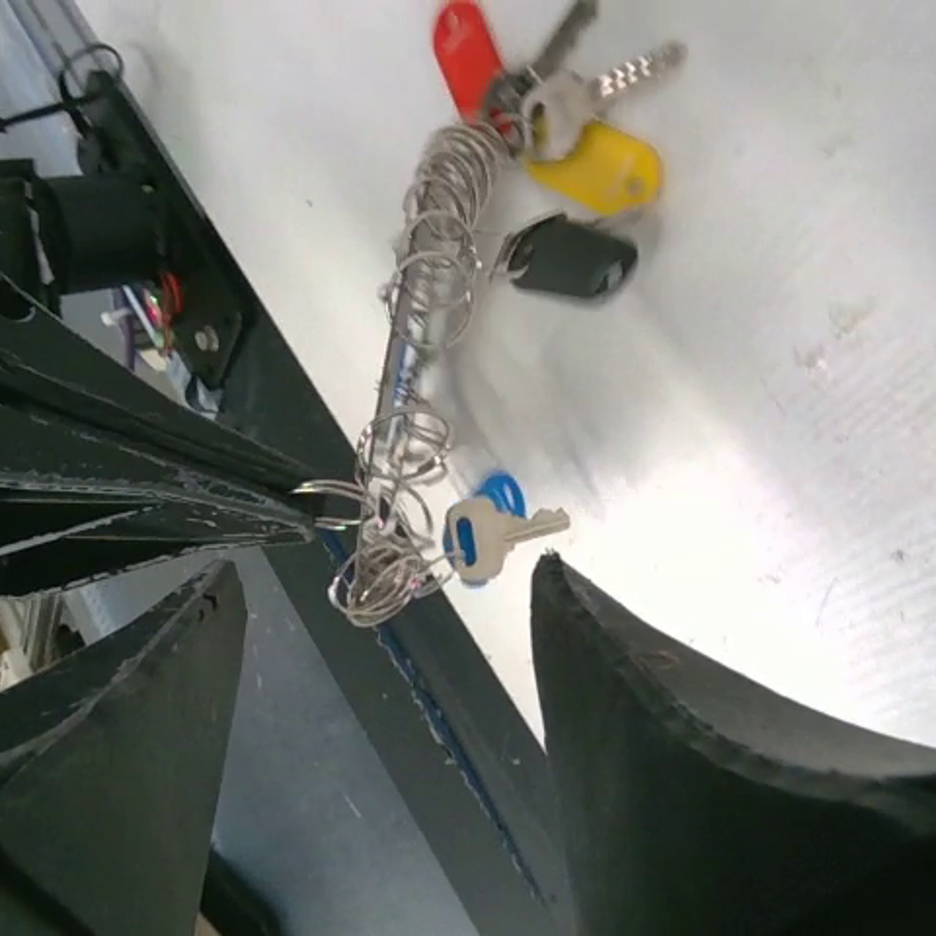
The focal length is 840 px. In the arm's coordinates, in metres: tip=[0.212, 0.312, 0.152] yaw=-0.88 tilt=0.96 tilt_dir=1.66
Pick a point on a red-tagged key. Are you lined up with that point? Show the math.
Red-tagged key: pixel (463, 43)
Going straight down, the gripper lands at: (770, 414)
Offset right in the image: about -0.117 m
Offset up in the image: about 0.098 m
Image right, in the arm's axes = (cos(yaw), sin(yaw)) = (cos(-0.88), sin(-0.88)) = (0.637, -0.771)
Image up, in the arm's axes = (-sin(yaw), cos(yaw)) = (0.771, 0.637)
Move = offset right * image right + offset up * image up = -0.117 * (0.637, -0.771) + 0.098 * (0.771, 0.637) = (0.001, 0.153) m
Target = tip + move = (0.212, 0.312) + (0.001, 0.153) = (0.213, 0.465) m
Length of the move = sqrt(0.001^2 + 0.153^2) = 0.153 m
Lined up (within 0.02 m)? 0.153 >= 0.02, so no
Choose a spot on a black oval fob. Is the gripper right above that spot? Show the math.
Black oval fob: pixel (572, 262)
Going straight down, the gripper lands at: (770, 414)
Offset right in the image: about -0.057 m
Offset up in the image: about 0.036 m
Image right, in the arm's axes = (cos(yaw), sin(yaw)) = (cos(-0.88), sin(-0.88)) = (0.637, -0.771)
Image up, in the arm's axes = (-sin(yaw), cos(yaw)) = (0.771, 0.637)
Move = offset right * image right + offset up * image up = -0.057 * (0.637, -0.771) + 0.036 * (0.771, 0.637) = (-0.009, 0.067) m
Target = tip + move = (0.212, 0.312) + (-0.009, 0.067) = (0.203, 0.379) m
Length of the move = sqrt((-0.009)^2 + 0.067^2) = 0.068 m
Lined up (within 0.02 m)? 0.068 >= 0.02, so no
